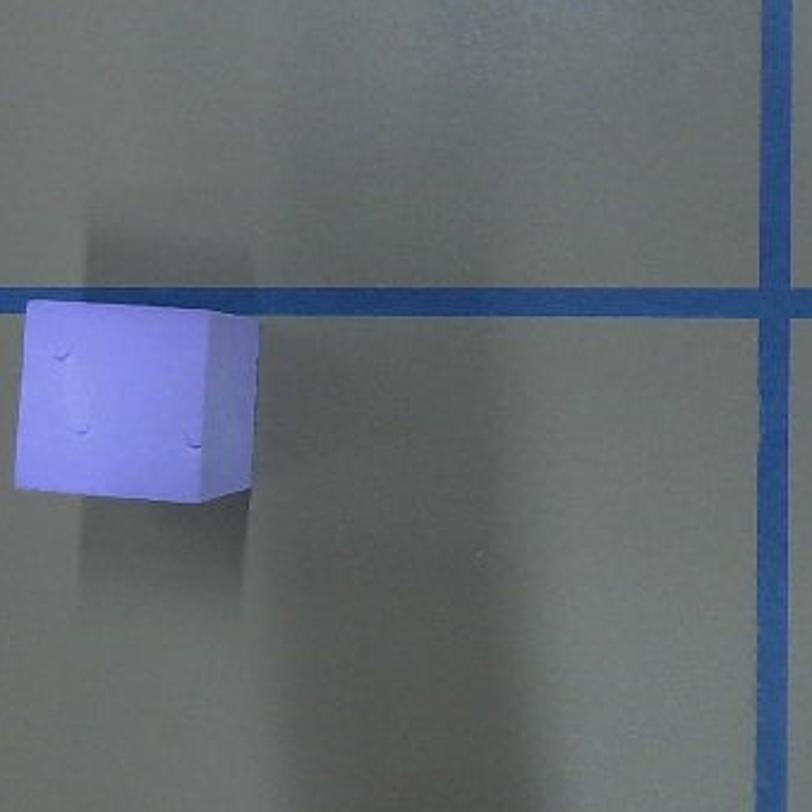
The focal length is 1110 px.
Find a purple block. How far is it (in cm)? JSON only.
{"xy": [137, 401], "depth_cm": 34.6}
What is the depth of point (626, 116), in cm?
38.6
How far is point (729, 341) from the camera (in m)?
0.378
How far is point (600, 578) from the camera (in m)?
0.381
